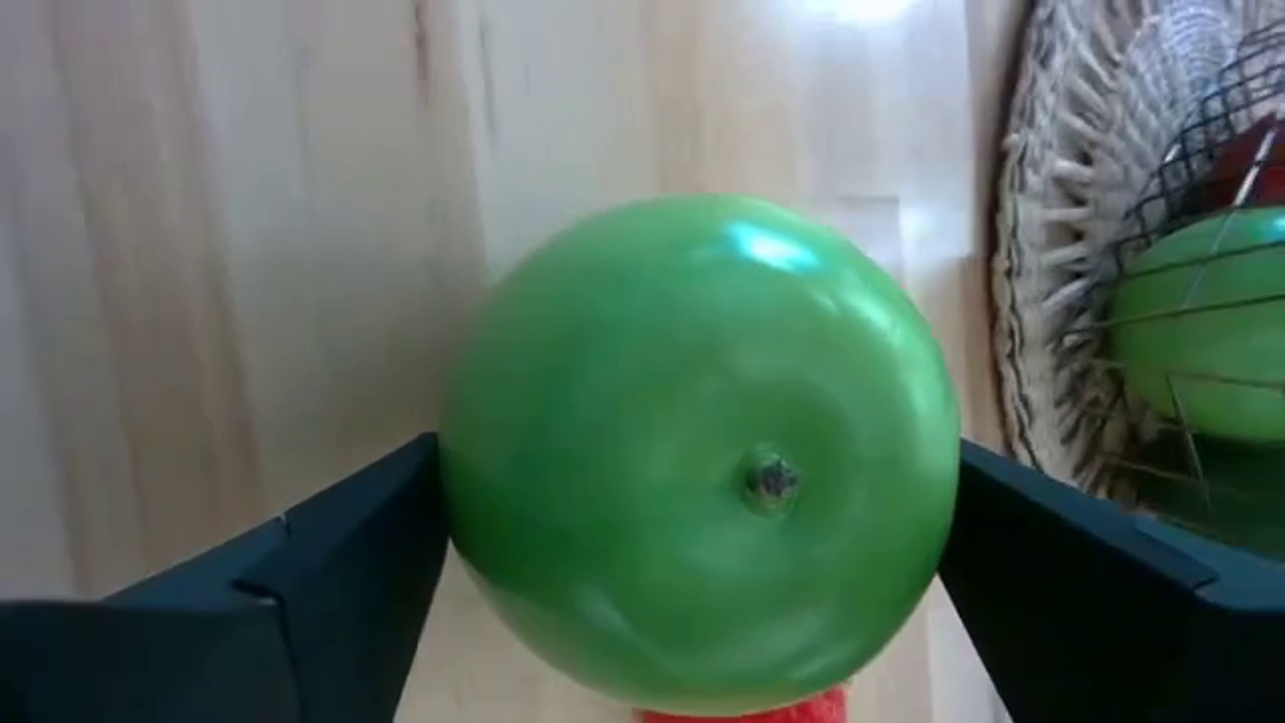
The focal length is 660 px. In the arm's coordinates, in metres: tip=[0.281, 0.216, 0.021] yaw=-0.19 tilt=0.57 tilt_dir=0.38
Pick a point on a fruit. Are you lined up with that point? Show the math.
Fruit: pixel (703, 414)
Spot straight below the gripper: (703, 473)
Offset right in the picture ≈ -0.019 m
Offset up in the picture ≈ 0.015 m
Picture right, in the arm's axes = (cos(yaw), sin(yaw)) = (cos(-0.19), sin(-0.19)) = (0.982, -0.189)
Picture up, in the arm's axes = (-sin(yaw), cos(yaw)) = (0.189, 0.982)
Move = offset right · picture right + offset up · picture up = -0.019 · (0.982, -0.189) + 0.015 · (0.189, 0.982) = (-0.016, 0.018) m
Goal = tip + move = (0.281, 0.216) + (-0.016, 0.018) = (0.265, 0.234) m
Length of the move = √((-0.016)² + 0.018²) = 0.024 m
Lined up (within 0.02 m)? 0.024 ≥ 0.02, so no
